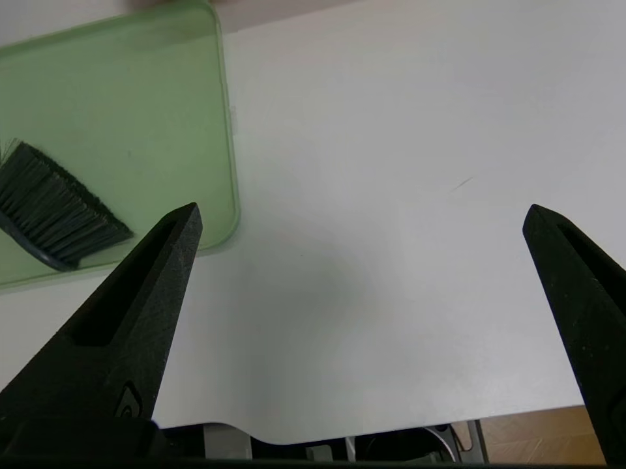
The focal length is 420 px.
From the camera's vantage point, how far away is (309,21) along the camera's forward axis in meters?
0.421

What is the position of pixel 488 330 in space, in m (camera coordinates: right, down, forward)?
(0.139, 0.077, 0.331)

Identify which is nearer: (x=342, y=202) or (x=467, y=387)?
(x=467, y=387)

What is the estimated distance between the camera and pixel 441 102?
37.9cm

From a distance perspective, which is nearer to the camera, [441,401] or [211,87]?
[441,401]

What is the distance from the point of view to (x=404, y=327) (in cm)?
34.3

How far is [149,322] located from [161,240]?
2.5 centimetres

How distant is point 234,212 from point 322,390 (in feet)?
0.568

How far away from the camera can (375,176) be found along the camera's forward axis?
0.375 metres

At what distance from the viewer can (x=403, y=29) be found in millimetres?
402

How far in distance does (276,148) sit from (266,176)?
0.029 metres

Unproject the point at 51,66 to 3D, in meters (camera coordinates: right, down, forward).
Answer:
(-0.280, -0.180, 0.459)

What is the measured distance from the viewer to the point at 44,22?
476mm

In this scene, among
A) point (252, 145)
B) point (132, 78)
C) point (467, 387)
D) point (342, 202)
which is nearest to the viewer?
point (467, 387)

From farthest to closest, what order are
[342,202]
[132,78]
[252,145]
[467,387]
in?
[132,78]
[252,145]
[342,202]
[467,387]

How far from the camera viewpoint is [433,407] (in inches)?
12.85

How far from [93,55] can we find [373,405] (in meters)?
0.447

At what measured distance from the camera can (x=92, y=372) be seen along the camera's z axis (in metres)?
0.070

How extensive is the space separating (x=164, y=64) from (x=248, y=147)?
0.437ft

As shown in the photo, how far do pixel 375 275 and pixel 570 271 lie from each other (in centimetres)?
26.3

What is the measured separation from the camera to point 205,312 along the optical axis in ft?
1.229

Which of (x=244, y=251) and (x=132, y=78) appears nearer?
(x=244, y=251)

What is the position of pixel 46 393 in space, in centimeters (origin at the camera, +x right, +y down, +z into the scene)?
(-4.1, 2.5, 6.6)
